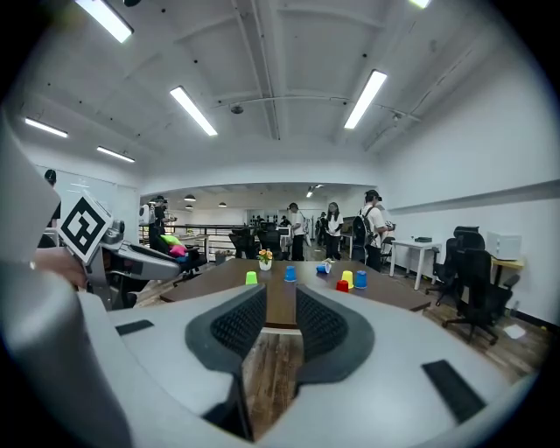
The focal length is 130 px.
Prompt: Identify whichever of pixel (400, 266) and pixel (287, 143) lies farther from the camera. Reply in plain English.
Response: Pixel (287, 143) sits farther back.

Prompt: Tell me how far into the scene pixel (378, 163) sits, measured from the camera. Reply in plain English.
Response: 295 cm.

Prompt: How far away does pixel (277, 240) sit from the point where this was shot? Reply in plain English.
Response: Maybe 237 cm.

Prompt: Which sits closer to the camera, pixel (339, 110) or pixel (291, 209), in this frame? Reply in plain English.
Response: Pixel (339, 110) sits closer.

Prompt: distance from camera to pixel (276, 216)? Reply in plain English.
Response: That's 477 cm.

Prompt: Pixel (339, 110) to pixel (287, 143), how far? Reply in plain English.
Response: Roughly 150 cm.

